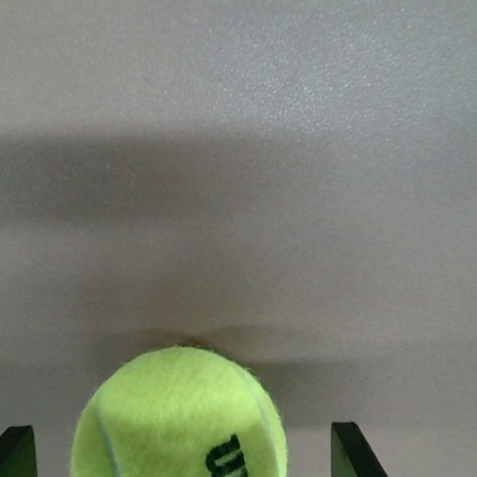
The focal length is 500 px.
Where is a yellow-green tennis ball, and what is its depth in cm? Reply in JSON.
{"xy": [178, 465], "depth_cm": 13.6}
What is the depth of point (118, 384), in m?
0.155
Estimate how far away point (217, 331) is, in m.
0.185
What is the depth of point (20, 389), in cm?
19.0
